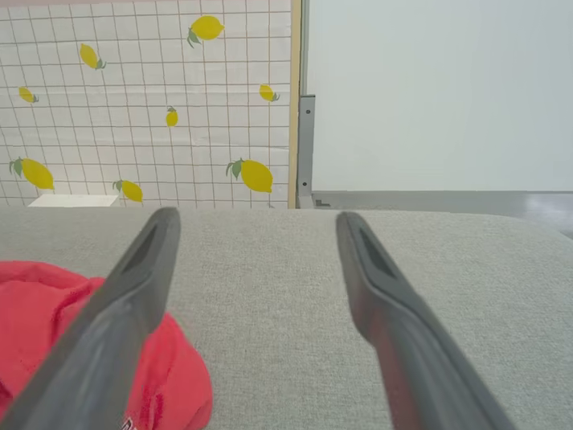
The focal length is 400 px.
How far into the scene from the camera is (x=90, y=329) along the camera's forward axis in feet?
0.23

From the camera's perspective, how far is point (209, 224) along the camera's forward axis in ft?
1.51

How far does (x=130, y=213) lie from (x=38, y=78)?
632 mm

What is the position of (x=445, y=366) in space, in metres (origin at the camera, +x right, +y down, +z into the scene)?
(0.026, 0.025, 0.070)

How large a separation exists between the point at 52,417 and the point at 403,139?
1.12 m

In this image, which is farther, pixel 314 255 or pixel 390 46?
pixel 390 46

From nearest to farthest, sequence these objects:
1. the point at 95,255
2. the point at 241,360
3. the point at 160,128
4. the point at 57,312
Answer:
the point at 57,312
the point at 241,360
the point at 95,255
the point at 160,128

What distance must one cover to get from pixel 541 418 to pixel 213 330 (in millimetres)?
219

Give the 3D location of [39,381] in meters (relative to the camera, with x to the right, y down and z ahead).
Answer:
(-0.039, 0.026, 0.061)

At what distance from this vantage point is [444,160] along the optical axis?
113.0cm

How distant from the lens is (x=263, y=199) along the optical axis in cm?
101.7

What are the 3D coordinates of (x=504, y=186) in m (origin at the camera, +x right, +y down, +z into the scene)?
(0.605, -0.081, 1.171)

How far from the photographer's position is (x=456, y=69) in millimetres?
1011

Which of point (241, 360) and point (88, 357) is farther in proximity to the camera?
point (241, 360)

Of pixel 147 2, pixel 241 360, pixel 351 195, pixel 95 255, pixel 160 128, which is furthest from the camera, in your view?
pixel 351 195

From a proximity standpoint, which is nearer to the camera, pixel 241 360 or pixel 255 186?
pixel 241 360

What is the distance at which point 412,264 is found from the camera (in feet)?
1.32

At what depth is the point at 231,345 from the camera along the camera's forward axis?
299 millimetres

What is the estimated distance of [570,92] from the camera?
104.6 cm

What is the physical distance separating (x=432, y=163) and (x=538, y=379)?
909 millimetres

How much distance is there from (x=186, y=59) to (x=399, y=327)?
0.89m

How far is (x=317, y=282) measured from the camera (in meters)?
0.37

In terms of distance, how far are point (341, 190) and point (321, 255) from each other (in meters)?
0.78
